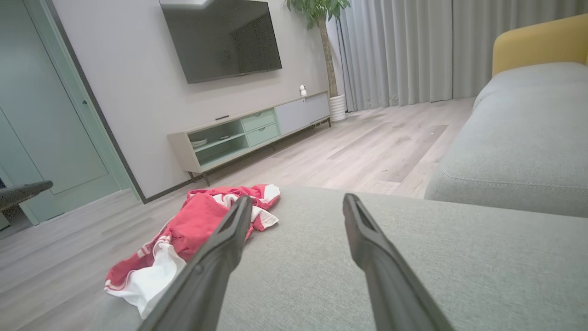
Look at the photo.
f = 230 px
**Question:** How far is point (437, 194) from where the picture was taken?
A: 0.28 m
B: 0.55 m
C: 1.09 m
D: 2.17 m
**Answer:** B

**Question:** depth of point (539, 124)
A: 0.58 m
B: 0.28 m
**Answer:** A

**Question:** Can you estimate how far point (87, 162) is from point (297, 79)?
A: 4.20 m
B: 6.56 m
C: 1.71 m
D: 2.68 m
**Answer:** D

